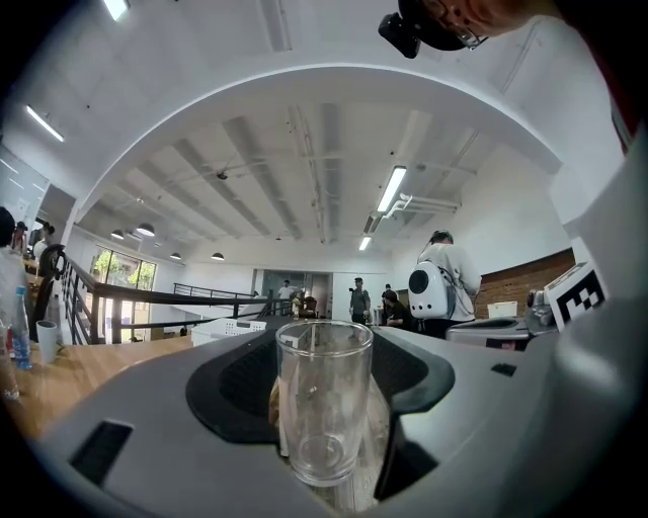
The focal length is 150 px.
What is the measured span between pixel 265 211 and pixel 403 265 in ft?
17.12

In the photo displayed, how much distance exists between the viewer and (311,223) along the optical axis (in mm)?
5430

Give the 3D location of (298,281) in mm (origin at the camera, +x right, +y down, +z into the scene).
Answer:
(-1109, 1252, 6912)

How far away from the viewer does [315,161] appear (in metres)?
2.55

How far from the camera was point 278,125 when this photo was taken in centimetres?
200.4

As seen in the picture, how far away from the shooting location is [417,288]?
991 mm

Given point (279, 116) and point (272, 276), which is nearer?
point (279, 116)

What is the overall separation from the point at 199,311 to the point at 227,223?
5036 mm

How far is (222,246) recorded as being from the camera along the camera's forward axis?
6879mm

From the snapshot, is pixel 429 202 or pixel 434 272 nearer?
pixel 434 272

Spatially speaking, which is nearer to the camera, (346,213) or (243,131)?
(243,131)

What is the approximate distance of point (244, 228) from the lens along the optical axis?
613.6 cm

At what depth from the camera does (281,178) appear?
3305mm

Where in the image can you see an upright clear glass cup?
(324, 400)

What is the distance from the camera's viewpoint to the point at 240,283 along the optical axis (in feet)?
21.07

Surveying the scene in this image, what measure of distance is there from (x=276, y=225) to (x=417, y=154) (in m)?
5.17

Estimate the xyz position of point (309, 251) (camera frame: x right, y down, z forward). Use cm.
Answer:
(-57.0, -14.5, 667.8)

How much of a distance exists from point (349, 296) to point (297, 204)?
4.05 metres
